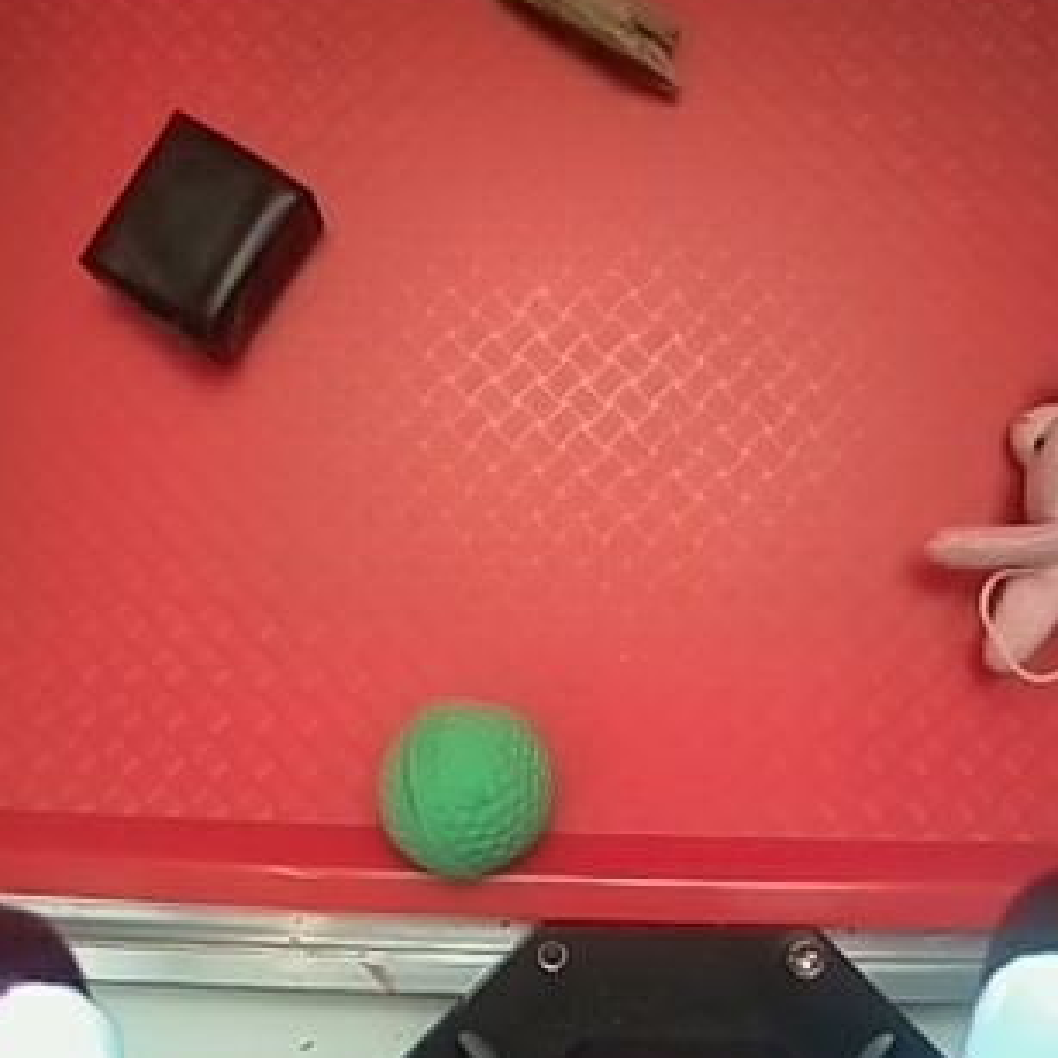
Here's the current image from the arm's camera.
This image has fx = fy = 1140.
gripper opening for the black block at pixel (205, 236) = 4.6 centimeters.
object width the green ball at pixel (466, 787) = 4.0 centimeters.
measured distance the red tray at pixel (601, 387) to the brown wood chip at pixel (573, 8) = 10.2 centimeters.
